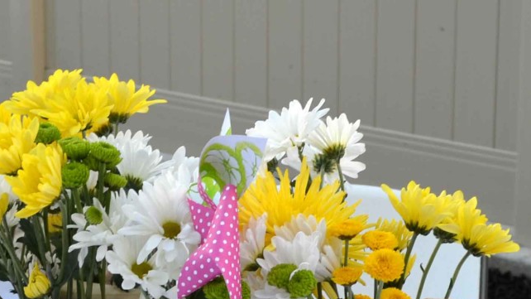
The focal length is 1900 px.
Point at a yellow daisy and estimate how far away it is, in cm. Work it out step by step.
Pixel: (294, 201)
Edge pixels: (239, 200), (356, 204)
Apparent span = √((356 − 239)² + (204 − 200)²) = 117 px
Real span ≈ 10.0 cm
Distance = focal length × real span ÷ apparent span = 1900 × 10.0 ÷ 117 = 162.4 cm
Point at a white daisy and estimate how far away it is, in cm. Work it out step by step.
Pixel: (163, 219)
Edge pixels: (163, 175), (164, 265)
Apparent span = √((164 − 163)² + (265 − 175)²) = 90 px
Real span ≈ 7.7 cm
Distance = focal length × real span ÷ apparent span = 1900 × 7.7 ÷ 90 = 162.6 cm
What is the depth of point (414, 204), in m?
1.642
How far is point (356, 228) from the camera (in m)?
1.603
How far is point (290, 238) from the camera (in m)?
1.614
